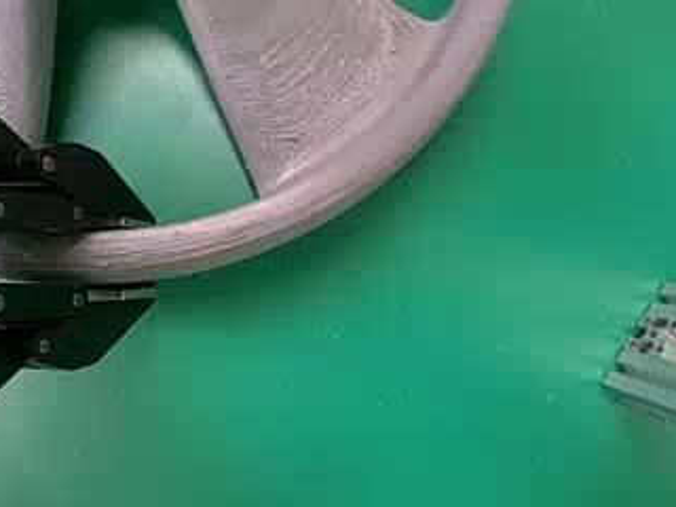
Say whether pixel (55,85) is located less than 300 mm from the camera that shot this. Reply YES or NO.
YES
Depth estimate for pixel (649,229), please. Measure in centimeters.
22.1 cm
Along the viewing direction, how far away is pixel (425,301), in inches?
7.7 in
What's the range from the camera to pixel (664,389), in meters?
0.187 m
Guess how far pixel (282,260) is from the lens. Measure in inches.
7.1 in
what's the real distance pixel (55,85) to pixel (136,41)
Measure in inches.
1.3 in
